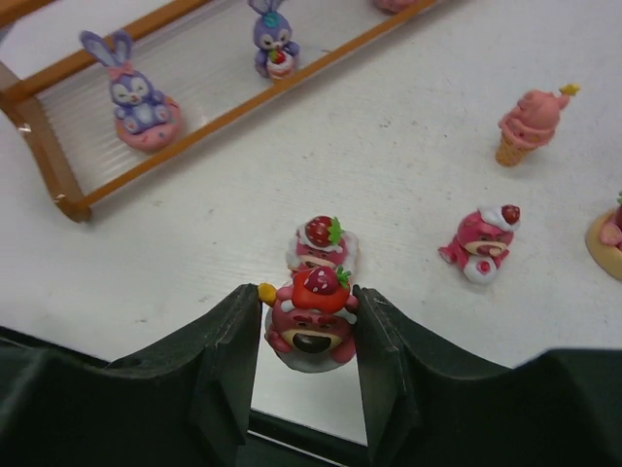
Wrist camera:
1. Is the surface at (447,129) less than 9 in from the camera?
No
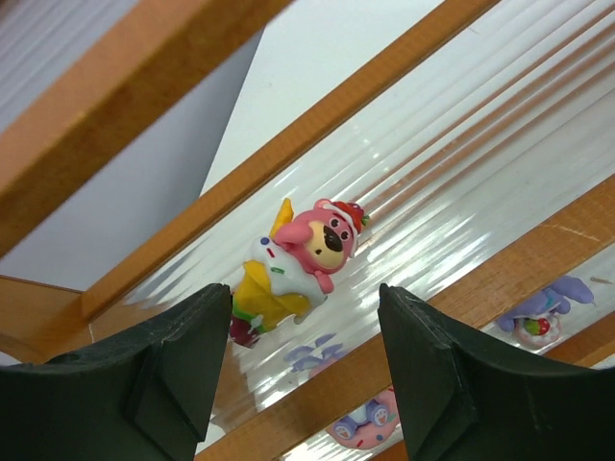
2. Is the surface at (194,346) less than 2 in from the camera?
No
